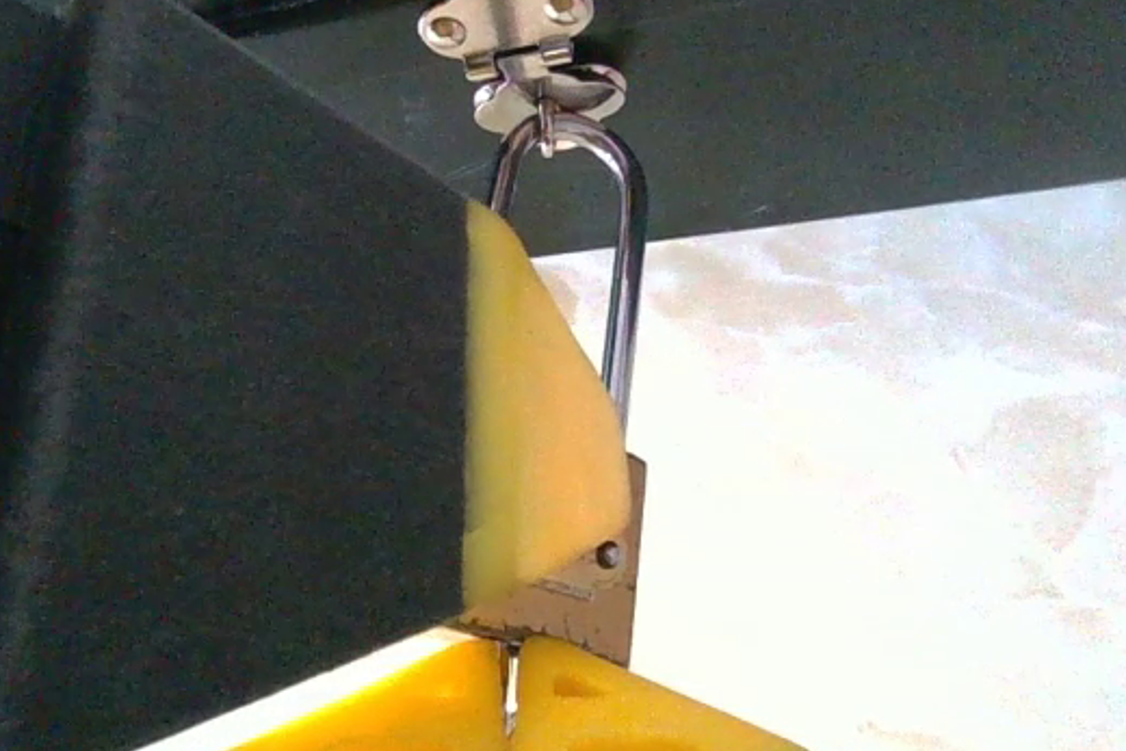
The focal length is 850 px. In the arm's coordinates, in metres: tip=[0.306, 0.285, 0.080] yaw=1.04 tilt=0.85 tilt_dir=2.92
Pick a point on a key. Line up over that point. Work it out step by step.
Key: at (509, 678)
Going straight down, the gripper lands at: (510, 678)
Gap right in the picture ≈ 0.003 m
Gap up in the picture ≈ 0.001 m
Picture right, in the arm's axes = (cos(yaw), sin(yaw)) = (cos(1.04), sin(1.04)) = (0.506, 0.862)
Picture up, in the arm's axes = (-sin(yaw), cos(yaw)) = (-0.862, 0.506)
Move = gap right × picture right + gap up × picture up = 0.003 × (0.506, 0.862) + 0.001 × (-0.862, 0.506) = (0.001, 0.003) m
New position = tip + move = (0.306, 0.285) + (0.001, 0.003) = (0.307, 0.288) m
Length of the move = √(0.001² + 0.003²) = 0.003 m
Lined up before the move (within 0.02 m)? 0.003 < 0.02, so yes
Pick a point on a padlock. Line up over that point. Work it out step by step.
Padlock: at (605, 585)
Going straight down, the gripper lands at: (510, 678)
Gap right in the picture ≈ 0.010 m
Gap up in the picture ≈ 0.011 m
Picture right, in the arm's axes = (cos(yaw), sin(yaw)) = (cos(1.04), sin(1.04)) = (0.506, 0.862)
Picture up, in the arm's axes = (-sin(yaw), cos(yaw)) = (-0.862, 0.506)
Move = gap right × picture right + gap up × picture up = 0.010 × (0.506, 0.862) + 0.011 × (-0.862, 0.506) = (-0.004, 0.014) m
New position = tip + move = (0.306, 0.285) + (-0.004, 0.014) = (0.302, 0.299) m
Length of the move = √((-0.004)² + 0.014²) = 0.015 m
Lined up before the move (within 0.02 m)? 0.015 < 0.02, so yes
